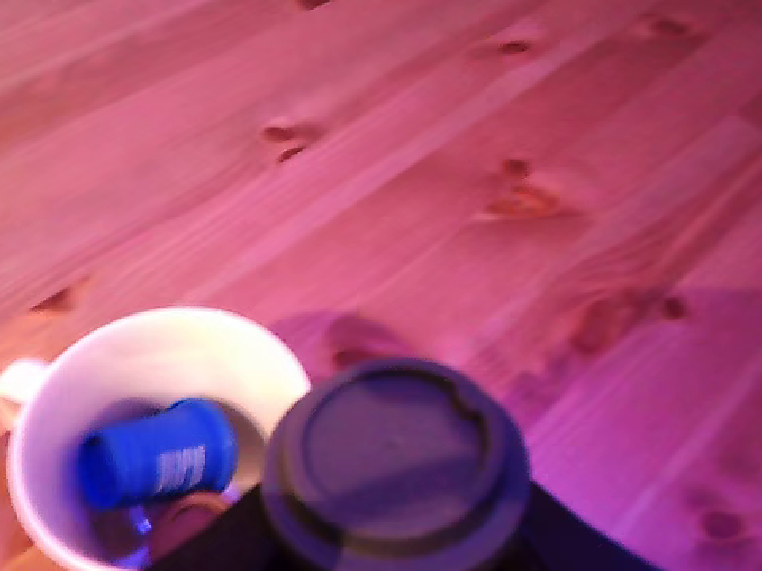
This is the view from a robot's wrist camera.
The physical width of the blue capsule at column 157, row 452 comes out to 27 millimetres.
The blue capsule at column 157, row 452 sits 223 millimetres from the camera.
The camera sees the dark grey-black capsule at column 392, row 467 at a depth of 86 millimetres.
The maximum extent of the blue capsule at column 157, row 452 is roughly 49 millimetres.
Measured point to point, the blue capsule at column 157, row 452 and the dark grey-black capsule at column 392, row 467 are 155 millimetres apart.
